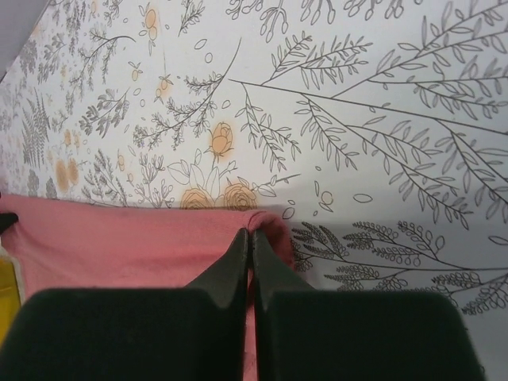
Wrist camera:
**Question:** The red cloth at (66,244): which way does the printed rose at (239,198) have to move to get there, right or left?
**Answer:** Left.

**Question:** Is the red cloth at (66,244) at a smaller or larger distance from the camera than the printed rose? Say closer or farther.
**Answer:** Farther.

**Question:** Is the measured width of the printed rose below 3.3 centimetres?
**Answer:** Yes.

